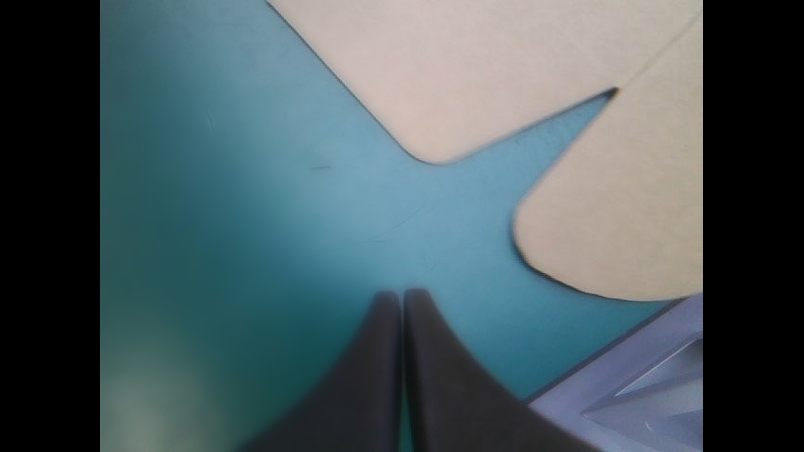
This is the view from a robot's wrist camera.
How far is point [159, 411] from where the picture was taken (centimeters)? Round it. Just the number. 18
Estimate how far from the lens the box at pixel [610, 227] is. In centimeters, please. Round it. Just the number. 21
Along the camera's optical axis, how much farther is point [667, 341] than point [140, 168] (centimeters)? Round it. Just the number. 25
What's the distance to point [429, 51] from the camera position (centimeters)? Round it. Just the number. 22
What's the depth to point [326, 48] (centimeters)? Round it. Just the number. 21
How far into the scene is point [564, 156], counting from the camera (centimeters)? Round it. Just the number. 22
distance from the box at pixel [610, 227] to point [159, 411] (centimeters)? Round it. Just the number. 20
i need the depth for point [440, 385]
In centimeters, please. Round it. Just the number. 7
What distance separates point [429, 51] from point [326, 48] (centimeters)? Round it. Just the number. 5
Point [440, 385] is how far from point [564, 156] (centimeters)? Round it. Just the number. 17
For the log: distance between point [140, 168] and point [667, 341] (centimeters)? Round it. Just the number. 46
